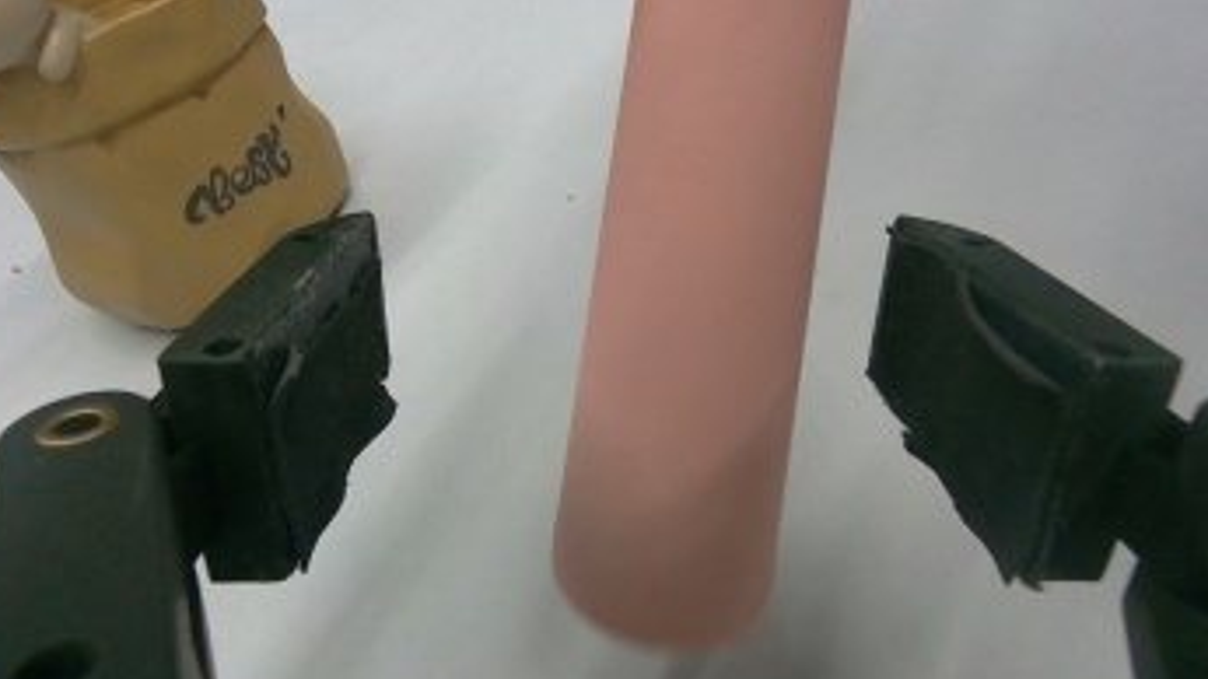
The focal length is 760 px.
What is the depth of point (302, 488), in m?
0.083
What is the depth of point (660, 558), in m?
0.097
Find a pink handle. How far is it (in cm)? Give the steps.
Location: (716, 229)
Edge pixels: (601, 241), (812, 269)
Size in pixels = sqrt((812 - 601)^2 + (269 - 241)^2) = 213 px
True size: about 2.9 cm
Distance = focal length * true size / size in pixels = 760 * 2.9 / 213 = 10.3 cm
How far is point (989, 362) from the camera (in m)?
0.081
